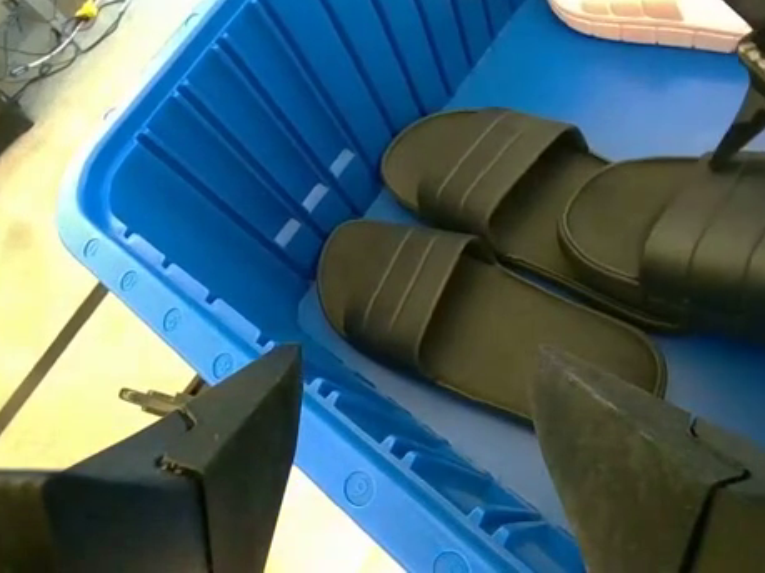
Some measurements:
Compute the distance along the gripper's forward axis from the finger tips to the pink slide at pixel (635, 7).

31.8 cm

How much lateral travel brings the tool tip in line with the pink slide at pixel (635, 7)?

right 18.3 cm

